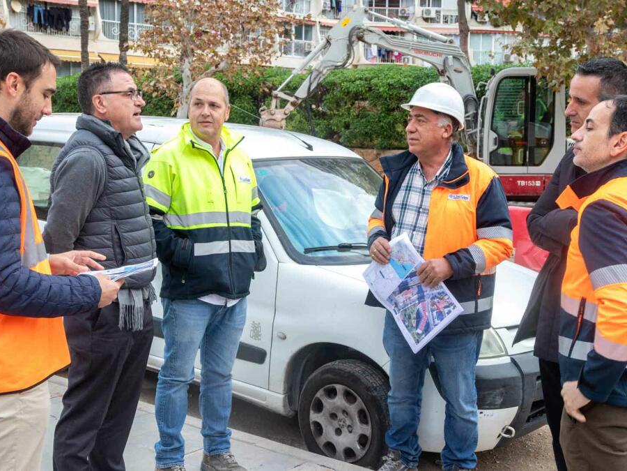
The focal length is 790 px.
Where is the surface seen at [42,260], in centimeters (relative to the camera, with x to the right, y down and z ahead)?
(-88, 8, 257)

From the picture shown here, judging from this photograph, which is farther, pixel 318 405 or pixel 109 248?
pixel 318 405

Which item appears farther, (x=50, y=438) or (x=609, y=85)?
(x=50, y=438)

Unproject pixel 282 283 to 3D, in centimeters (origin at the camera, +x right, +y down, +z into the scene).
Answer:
(-18, 28, 456)

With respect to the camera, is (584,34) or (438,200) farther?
(584,34)

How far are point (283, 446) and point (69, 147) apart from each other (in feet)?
6.67

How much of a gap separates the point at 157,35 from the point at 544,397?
1490 centimetres

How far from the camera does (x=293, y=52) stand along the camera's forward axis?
57368 mm

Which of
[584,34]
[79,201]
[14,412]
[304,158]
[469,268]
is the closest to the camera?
[14,412]

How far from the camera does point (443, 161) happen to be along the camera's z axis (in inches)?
161

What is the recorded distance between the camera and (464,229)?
394 cm

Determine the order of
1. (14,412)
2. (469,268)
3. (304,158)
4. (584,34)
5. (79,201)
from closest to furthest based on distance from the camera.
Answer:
(14,412) → (79,201) → (469,268) → (304,158) → (584,34)

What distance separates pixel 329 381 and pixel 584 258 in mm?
2040

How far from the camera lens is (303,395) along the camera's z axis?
4515 millimetres

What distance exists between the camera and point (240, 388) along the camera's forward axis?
15.8 feet

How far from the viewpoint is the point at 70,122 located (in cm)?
578

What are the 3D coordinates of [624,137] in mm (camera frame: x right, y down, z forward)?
(1077, -338, 2754)

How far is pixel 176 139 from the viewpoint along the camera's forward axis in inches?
159

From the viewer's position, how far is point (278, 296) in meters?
4.59

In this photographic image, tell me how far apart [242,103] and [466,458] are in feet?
55.8

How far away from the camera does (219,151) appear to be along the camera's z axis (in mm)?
4111

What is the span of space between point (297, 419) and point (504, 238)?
7.40 feet

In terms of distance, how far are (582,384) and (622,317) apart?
0.91 feet
